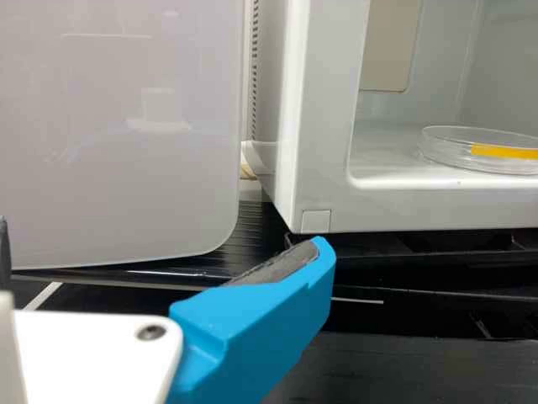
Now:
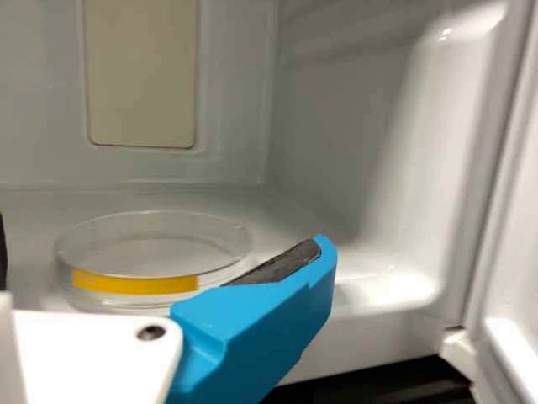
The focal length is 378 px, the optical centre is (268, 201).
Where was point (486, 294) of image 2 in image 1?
out of view
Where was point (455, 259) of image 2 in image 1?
out of view
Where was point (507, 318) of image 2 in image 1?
out of view
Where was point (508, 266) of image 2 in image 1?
out of view
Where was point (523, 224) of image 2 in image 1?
out of view
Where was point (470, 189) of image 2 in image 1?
out of view
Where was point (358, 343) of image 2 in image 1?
out of view
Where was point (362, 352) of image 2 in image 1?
out of view
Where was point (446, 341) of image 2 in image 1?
out of view
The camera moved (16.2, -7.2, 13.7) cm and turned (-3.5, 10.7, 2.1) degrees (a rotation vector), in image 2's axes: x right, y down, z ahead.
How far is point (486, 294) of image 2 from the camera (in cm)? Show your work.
Same point in image 1: out of view, so can't triangulate
Depth by eye ≈ 13.0 cm
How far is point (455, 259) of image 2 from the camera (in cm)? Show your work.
Same point in image 1: out of view, so can't triangulate
Depth by eye ≈ 13.6 cm
